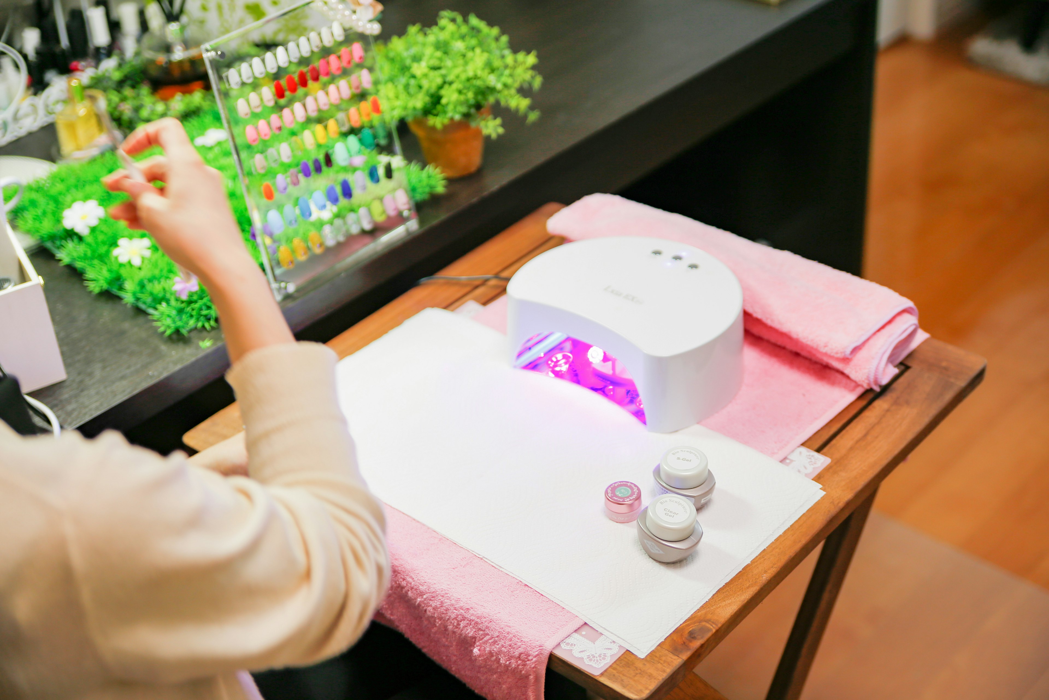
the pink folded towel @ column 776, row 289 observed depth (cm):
120.7
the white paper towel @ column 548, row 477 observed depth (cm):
110.1
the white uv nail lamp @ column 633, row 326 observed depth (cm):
112.1
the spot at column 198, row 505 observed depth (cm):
77.2
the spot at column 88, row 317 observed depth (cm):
130.2
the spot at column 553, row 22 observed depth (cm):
171.3
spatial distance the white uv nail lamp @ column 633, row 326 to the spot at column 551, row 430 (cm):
10.5
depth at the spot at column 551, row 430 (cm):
114.2
